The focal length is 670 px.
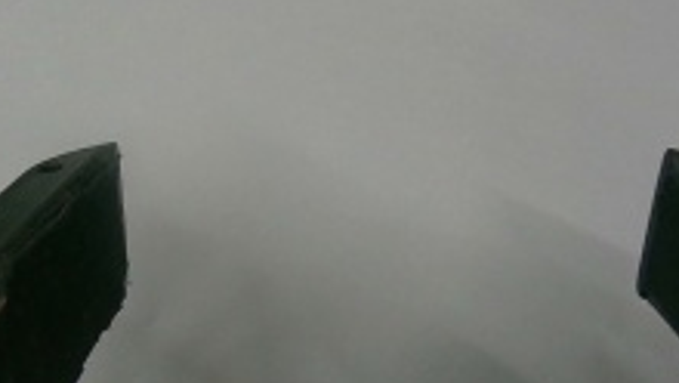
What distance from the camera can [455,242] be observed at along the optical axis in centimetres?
15.1

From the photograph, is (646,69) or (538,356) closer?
(538,356)

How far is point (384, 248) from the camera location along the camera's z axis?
0.491 feet

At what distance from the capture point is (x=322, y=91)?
0.563 feet

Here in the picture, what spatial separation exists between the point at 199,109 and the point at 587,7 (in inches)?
4.55

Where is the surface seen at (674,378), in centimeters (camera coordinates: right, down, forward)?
(6.6, 3.7, 13.7)

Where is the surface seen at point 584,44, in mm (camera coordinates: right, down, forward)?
(68, -41, 186)

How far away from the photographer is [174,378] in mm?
132

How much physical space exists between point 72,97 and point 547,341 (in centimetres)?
12.5

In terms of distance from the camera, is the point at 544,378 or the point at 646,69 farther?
the point at 646,69

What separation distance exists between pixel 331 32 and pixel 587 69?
7.0 cm

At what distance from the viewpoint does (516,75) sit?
17.9cm

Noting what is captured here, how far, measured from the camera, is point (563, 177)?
0.162 m

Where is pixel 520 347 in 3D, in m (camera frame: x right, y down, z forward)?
(0.037, 0.031, 0.140)

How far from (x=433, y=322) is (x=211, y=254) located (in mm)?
50

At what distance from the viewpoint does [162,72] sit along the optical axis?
6.75 inches

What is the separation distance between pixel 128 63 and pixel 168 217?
0.048 metres

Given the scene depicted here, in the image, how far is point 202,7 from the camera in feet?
0.607

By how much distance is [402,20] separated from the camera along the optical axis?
7.36 inches

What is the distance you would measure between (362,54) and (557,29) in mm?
57
